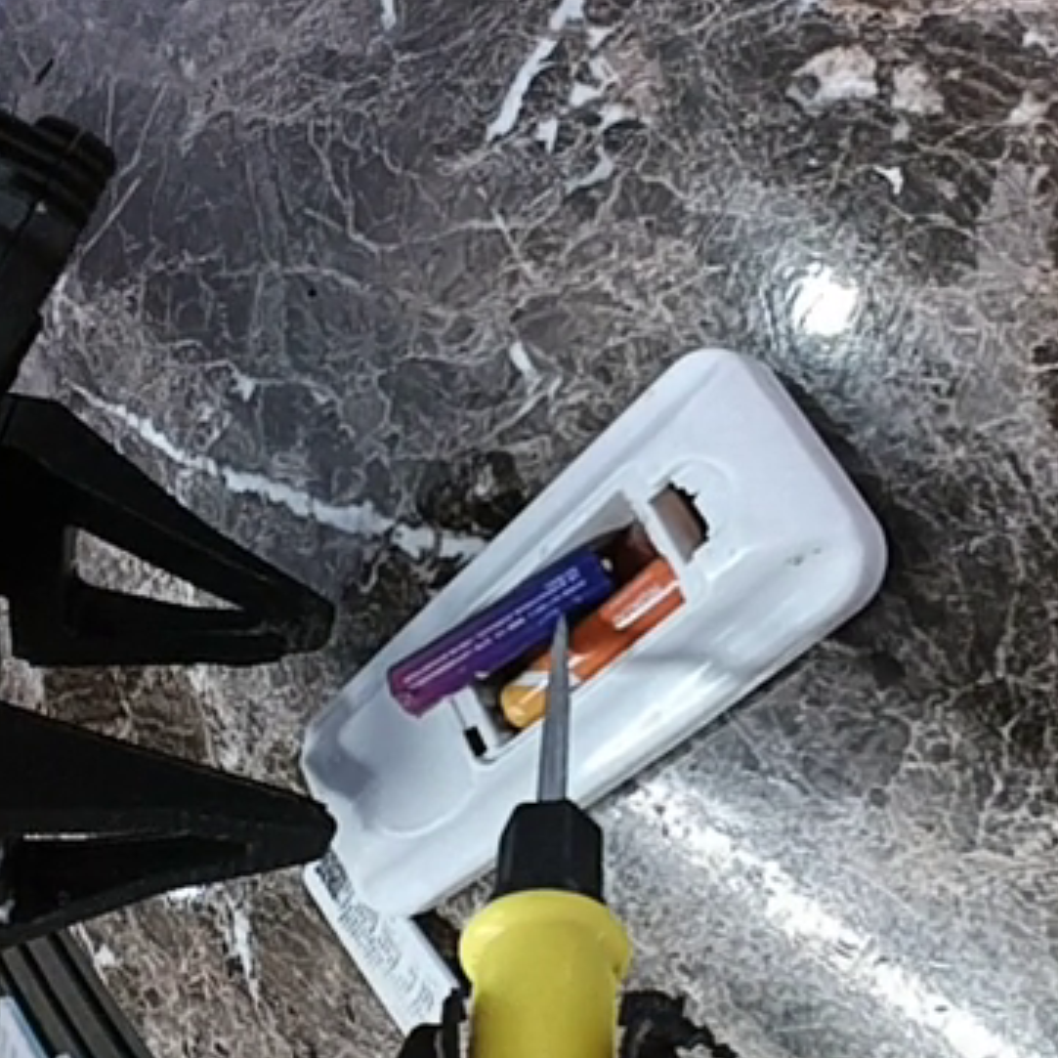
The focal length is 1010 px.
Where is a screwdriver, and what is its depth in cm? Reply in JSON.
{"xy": [546, 953], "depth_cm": 9.8}
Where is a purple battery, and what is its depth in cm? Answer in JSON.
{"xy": [514, 628], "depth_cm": 16.7}
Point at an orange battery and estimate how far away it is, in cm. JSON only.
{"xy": [643, 602], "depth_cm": 15.8}
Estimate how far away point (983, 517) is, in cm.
14.3
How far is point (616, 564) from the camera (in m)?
0.166
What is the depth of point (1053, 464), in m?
0.136
